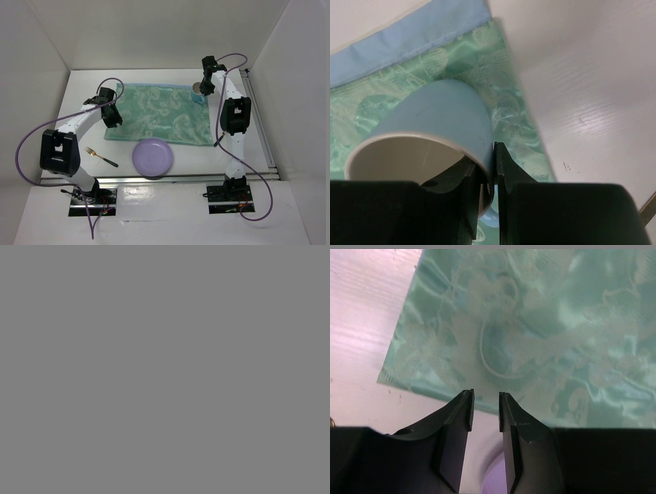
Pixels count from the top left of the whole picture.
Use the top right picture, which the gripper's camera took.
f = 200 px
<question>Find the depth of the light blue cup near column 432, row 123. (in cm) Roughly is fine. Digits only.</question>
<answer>10</answer>
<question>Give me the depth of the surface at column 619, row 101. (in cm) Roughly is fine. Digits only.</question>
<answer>19</answer>
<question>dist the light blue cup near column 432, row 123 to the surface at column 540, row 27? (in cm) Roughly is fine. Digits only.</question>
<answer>13</answer>
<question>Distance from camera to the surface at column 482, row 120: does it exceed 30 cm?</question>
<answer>No</answer>
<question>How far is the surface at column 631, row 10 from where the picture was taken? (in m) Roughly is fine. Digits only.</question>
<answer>0.16</answer>
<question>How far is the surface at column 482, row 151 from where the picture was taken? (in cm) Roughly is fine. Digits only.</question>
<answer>11</answer>
